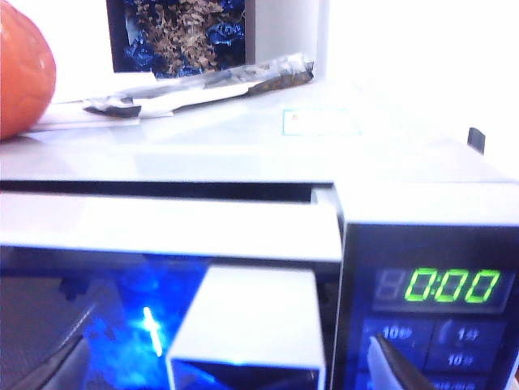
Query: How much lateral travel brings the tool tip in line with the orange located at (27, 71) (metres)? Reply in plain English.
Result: The sideways correction needed to align the end effector with the orange located at (27, 71) is 0.107 metres left.
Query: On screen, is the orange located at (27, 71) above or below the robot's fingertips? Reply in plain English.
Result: In the frame, the orange located at (27, 71) is above the robot's fingertips.
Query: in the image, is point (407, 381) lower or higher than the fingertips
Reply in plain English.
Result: In the image, point (407, 381) appears lower than the fingertips.
